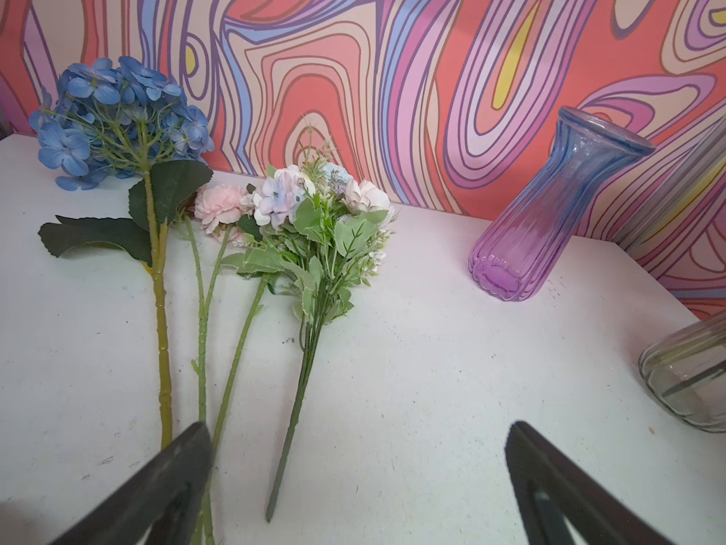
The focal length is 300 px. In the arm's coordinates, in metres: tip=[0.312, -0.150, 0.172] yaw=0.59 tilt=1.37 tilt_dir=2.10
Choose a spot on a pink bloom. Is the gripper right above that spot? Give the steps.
Pink bloom: at (220, 207)
Going straight down, the gripper lands: below the image
Error right in the image ≈ -0.130 m
Error up in the image ≈ 0.282 m
Image right, in the arm's axes = (cos(yaw), sin(yaw)) = (cos(0.59), sin(0.59)) = (0.831, 0.556)
Image up, in the arm's axes = (-sin(yaw), cos(yaw)) = (-0.556, 0.831)
Move = error right × image right + error up × image up = -0.130 × (0.831, 0.556) + 0.282 × (-0.556, 0.831) = (-0.265, 0.162) m
Goal = tip + move = (0.312, -0.150) + (-0.265, 0.162) = (0.047, 0.012) m
Length of the move = √((-0.265)² + 0.162²) = 0.311 m
Lined up (within 0.02 m)? 0.311 ≥ 0.02, so no
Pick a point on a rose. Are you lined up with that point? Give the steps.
Rose: at (365, 197)
Going straight down, the gripper lands: below the image
Error right in the image ≈ 0.021 m
Error up in the image ≈ 0.230 m
Image right, in the arm's axes = (cos(yaw), sin(yaw)) = (cos(0.59), sin(0.59)) = (0.831, 0.556)
Image up, in the arm's axes = (-sin(yaw), cos(yaw)) = (-0.556, 0.831)
Move = error right × image right + error up × image up = 0.021 × (0.831, 0.556) + 0.230 × (-0.556, 0.831) = (-0.110, 0.203) m
Goal = tip + move = (0.312, -0.150) + (-0.110, 0.203) = (0.202, 0.053) m
Length of the move = √((-0.110)² + 0.203²) = 0.231 m
Lined up (within 0.02 m)? 0.231 ≥ 0.02, so no
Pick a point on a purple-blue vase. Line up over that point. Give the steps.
Purple-blue vase: at (517, 250)
Going straight down, the gripper lands: below the image
Error right in the image ≈ 0.243 m
Error up in the image ≈ 0.282 m
Image right, in the arm's axes = (cos(yaw), sin(yaw)) = (cos(0.59), sin(0.59)) = (0.831, 0.556)
Image up, in the arm's axes = (-sin(yaw), cos(yaw)) = (-0.556, 0.831)
Move = error right × image right + error up × image up = 0.243 × (0.831, 0.556) + 0.282 × (-0.556, 0.831) = (0.045, 0.369) m
Goal = tip + move = (0.312, -0.150) + (0.045, 0.369) = (0.357, 0.219) m
Length of the move = √(0.045² + 0.369²) = 0.372 m
Lined up before moving (within 0.02 m)? 0.372 ≥ 0.02, so no
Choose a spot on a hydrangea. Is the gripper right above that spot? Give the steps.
Hydrangea: at (120, 121)
Going straight down, the gripper lands: below the image
Error right in the image ≈ -0.266 m
Error up in the image ≈ 0.345 m
Image right, in the arm's axes = (cos(yaw), sin(yaw)) = (cos(0.59), sin(0.59)) = (0.831, 0.556)
Image up, in the arm's axes = (-sin(yaw), cos(yaw)) = (-0.556, 0.831)
Move = error right × image right + error up × image up = -0.266 × (0.831, 0.556) + 0.345 × (-0.556, 0.831) = (-0.413, 0.139) m
Goal = tip + move = (0.312, -0.150) + (-0.413, 0.139) = (-0.101, -0.011) m
Length of the move = √((-0.413)² + 0.139²) = 0.436 m
Lined up (within 0.02 m)? 0.436 ≥ 0.02, so no
